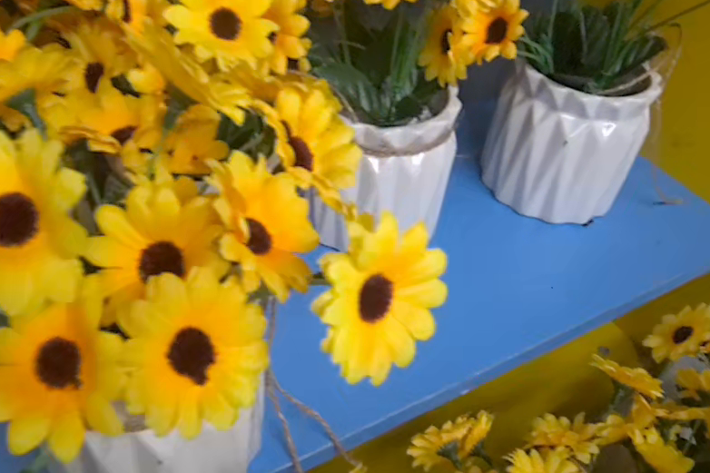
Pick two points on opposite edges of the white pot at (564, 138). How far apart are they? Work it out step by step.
Actual span: about 8.7 cm
Opposite edges: (495, 113), (637, 157)
Span in pixels = sqrt((637 - 495)^2 + (157 - 113)^2) = 149 px
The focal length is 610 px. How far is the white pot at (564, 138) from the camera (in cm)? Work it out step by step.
Depth = focal length * actual span / span in pixels = 610 * 8.7 / 149 = 35.6 cm
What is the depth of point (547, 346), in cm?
32.4
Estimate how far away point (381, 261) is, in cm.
14.5
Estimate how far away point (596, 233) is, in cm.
38.3
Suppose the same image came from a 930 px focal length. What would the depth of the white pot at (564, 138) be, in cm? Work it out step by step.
Depth = focal length * actual span / span in pixels = 930 * 8.7 / 149 = 54.3 cm
